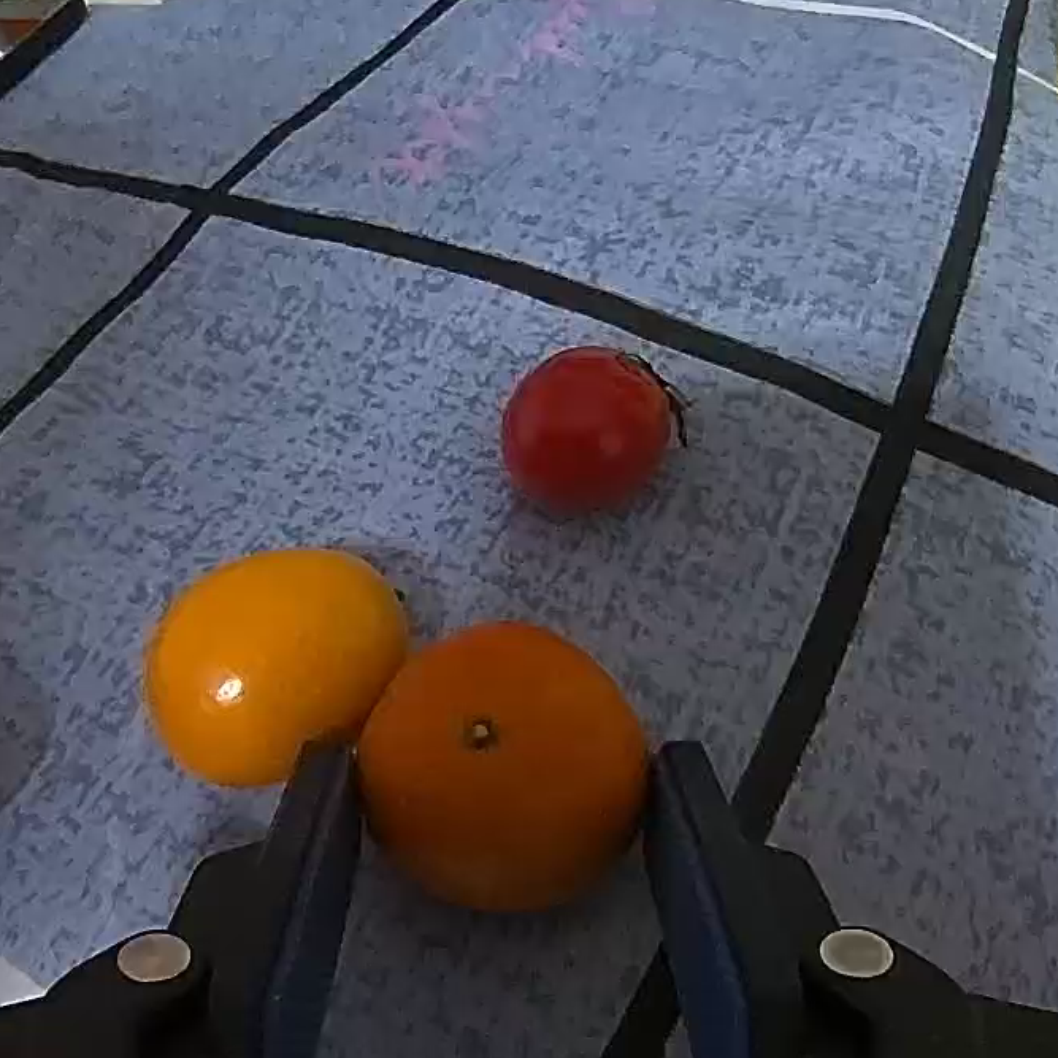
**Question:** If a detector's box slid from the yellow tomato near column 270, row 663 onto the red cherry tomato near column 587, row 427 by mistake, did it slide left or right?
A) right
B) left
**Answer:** A)

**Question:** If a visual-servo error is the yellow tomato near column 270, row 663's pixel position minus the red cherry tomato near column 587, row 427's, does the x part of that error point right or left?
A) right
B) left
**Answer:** B)

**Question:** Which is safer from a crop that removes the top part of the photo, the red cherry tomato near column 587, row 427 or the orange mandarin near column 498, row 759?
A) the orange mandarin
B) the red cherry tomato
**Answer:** A)

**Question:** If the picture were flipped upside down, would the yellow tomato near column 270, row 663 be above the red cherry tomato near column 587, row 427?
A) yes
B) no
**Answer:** A)

